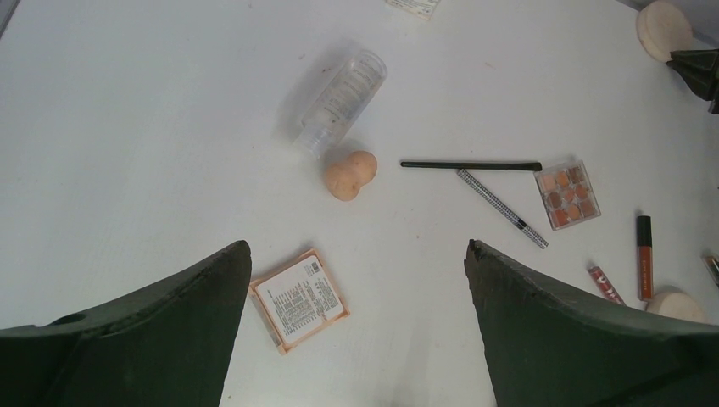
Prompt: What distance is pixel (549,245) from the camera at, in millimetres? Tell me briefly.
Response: The distance from the camera to pixel (549,245) is 411 millimetres.

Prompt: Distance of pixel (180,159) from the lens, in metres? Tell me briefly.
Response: Pixel (180,159) lies at roughly 0.324 metres from the camera.

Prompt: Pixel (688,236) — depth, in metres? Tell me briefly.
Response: From the viewpoint of this photo, pixel (688,236) is 0.468 metres away.

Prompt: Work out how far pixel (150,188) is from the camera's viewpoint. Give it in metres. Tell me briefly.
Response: The distance between the lens and pixel (150,188) is 0.314 metres.

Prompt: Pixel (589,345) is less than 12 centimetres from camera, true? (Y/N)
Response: Y.

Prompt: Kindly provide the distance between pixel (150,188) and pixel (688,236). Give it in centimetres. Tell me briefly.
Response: The segment joining pixel (150,188) and pixel (688,236) has a length of 62.9 centimetres.

